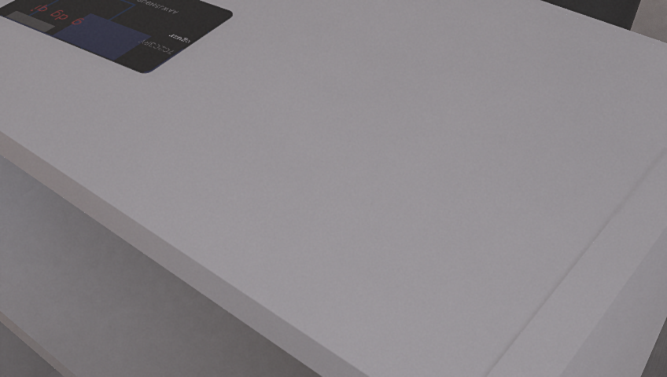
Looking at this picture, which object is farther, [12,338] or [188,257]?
[12,338]

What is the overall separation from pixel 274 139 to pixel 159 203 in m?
0.046

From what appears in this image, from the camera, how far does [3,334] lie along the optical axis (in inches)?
20.18

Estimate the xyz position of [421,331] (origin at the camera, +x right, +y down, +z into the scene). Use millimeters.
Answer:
(23, 37, 206)

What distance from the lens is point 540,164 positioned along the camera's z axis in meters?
0.256

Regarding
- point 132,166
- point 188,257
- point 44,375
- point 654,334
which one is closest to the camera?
point 188,257

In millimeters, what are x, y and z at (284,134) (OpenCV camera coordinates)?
(-17, -18, 268)

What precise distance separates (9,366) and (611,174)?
0.431 meters

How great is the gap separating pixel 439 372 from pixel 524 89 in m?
0.130

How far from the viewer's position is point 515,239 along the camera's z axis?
231 mm

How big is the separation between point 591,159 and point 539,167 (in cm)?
1.8

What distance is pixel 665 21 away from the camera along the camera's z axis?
906mm

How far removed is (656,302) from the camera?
1.015ft

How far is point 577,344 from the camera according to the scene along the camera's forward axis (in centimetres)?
20.2

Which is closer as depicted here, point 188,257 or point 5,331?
point 188,257

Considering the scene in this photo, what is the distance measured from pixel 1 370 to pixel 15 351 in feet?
0.048

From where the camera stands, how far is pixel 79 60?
0.303 metres

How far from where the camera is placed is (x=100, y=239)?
448mm

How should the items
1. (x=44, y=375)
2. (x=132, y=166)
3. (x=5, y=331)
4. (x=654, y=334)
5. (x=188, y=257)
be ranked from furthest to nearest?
(x=44, y=375)
(x=5, y=331)
(x=654, y=334)
(x=132, y=166)
(x=188, y=257)

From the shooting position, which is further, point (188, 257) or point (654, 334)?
point (654, 334)

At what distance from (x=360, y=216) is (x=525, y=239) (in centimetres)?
4.9

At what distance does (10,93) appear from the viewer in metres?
0.287

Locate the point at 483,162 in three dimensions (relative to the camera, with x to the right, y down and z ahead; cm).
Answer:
(4.9, -0.9, 25.7)
